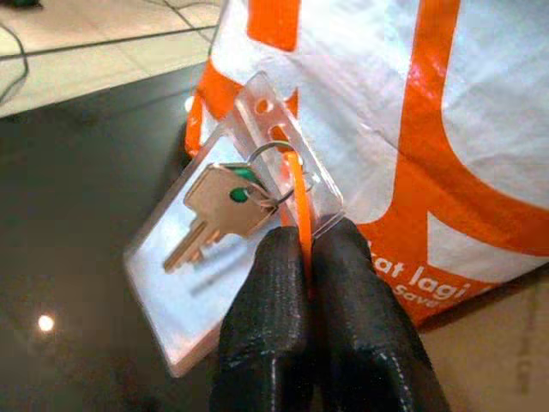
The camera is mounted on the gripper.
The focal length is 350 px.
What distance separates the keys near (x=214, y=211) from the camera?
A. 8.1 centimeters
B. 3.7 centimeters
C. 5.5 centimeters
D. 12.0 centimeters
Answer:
D.
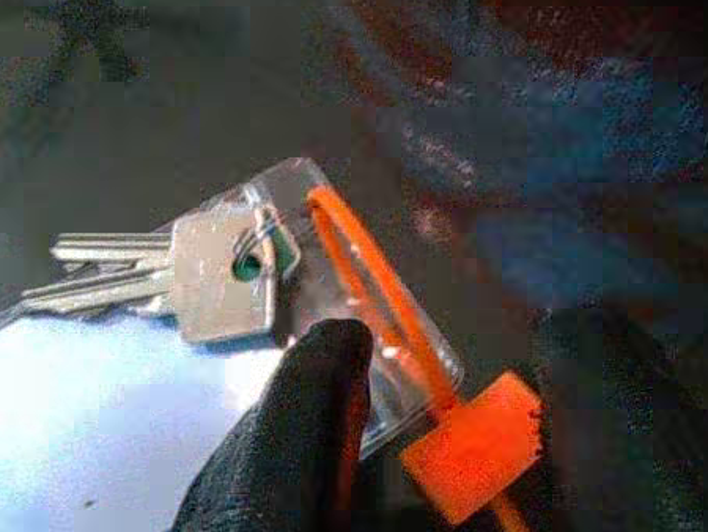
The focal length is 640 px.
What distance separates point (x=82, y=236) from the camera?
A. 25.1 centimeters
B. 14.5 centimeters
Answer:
B.
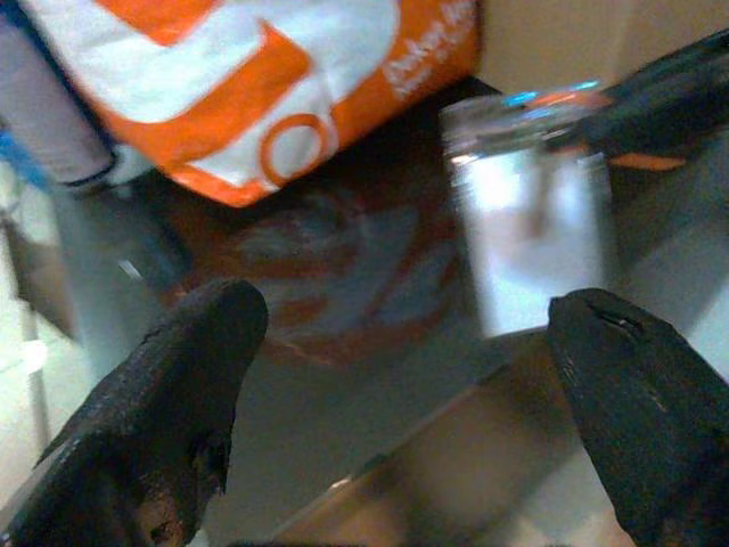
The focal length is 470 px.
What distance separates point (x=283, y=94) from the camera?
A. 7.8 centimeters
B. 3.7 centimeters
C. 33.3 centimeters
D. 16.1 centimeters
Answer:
C.
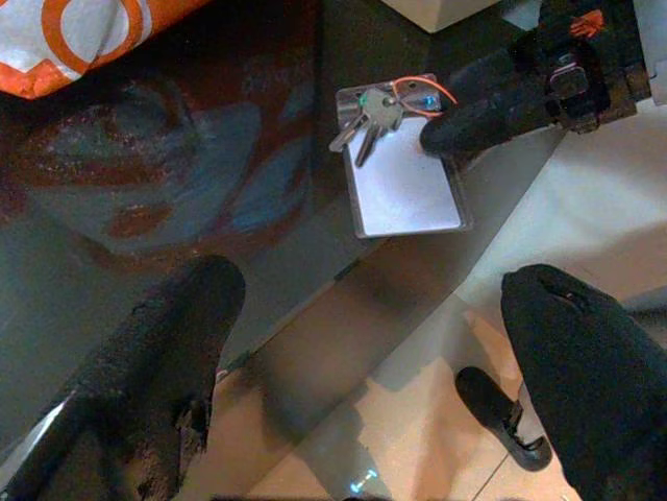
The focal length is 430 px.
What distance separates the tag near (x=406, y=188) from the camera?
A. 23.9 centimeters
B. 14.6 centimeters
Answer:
A.
